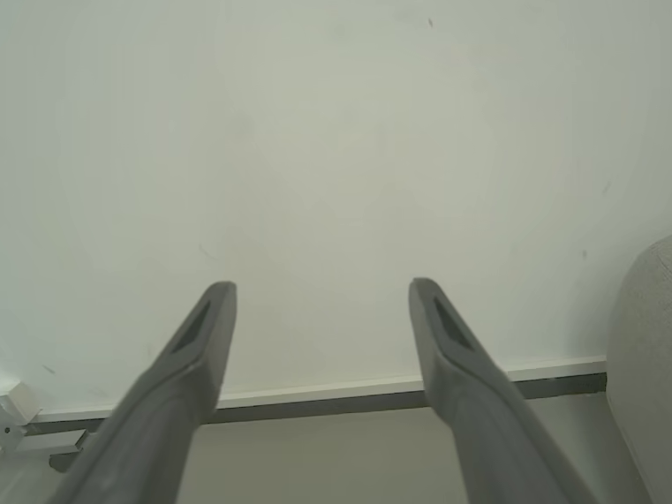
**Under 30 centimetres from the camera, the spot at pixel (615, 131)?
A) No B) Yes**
A) No

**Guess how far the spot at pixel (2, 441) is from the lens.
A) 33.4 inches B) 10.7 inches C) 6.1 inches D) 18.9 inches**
A) 33.4 inches

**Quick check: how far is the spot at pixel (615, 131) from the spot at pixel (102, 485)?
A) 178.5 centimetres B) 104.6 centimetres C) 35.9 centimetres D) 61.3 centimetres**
D) 61.3 centimetres

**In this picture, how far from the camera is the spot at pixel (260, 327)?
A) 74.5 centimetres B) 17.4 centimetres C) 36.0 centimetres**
A) 74.5 centimetres

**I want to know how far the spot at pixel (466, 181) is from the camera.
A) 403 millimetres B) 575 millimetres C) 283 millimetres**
B) 575 millimetres

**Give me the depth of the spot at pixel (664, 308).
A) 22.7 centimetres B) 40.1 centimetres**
B) 40.1 centimetres

